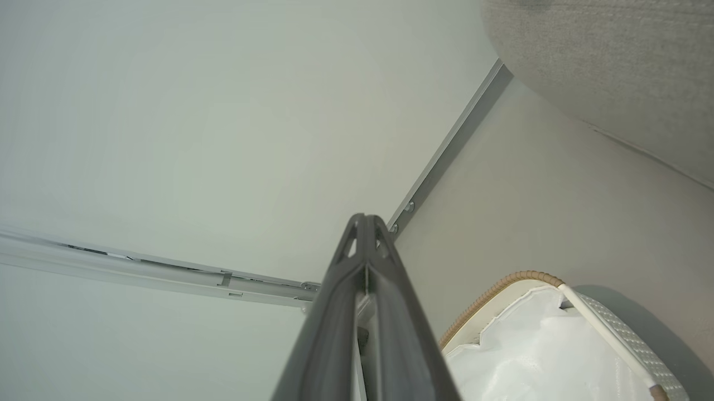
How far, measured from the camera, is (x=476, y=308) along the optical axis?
397 mm

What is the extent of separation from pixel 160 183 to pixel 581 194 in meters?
0.876

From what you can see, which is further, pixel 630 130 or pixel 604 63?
pixel 630 130

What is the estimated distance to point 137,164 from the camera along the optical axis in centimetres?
61.4

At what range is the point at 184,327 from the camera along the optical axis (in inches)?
25.52

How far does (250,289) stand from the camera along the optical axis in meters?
0.839

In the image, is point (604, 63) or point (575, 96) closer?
point (604, 63)

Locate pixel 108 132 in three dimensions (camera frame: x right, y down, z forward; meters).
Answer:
(-0.527, -0.141, 0.560)

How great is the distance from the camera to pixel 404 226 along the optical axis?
900 mm

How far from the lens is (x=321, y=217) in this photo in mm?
793

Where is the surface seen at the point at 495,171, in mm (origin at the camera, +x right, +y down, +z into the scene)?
(319, -64, 623)

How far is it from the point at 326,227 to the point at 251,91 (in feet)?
1.379

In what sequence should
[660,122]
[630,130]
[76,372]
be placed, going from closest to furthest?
[660,122]
[630,130]
[76,372]

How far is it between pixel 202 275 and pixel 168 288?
0.345 ft

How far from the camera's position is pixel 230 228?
76.9 cm

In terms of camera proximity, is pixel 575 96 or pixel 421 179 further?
pixel 421 179

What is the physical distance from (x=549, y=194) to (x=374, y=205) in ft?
1.401

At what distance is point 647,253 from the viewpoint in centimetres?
34.7

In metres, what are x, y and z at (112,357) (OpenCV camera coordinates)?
(-0.505, 0.329, 0.539)

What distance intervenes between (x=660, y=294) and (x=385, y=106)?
1.813ft

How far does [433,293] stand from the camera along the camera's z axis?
697 mm

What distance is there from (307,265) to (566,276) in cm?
69.6

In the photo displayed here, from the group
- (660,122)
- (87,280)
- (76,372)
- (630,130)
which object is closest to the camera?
(660,122)
